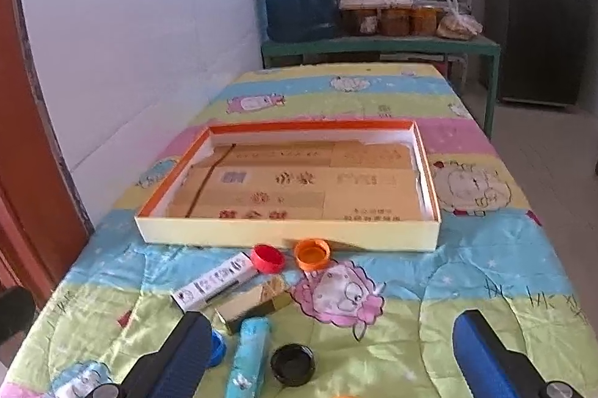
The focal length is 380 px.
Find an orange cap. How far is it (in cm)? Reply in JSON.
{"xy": [313, 254], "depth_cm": 33.7}
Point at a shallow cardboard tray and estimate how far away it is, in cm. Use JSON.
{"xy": [288, 231], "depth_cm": 33.7}
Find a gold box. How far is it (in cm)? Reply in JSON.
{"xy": [254, 304], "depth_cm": 27.7}
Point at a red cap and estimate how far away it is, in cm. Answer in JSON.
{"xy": [267, 259], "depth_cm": 31.8}
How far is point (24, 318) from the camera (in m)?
0.118
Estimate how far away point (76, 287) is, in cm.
31.1
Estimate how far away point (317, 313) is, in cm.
28.8
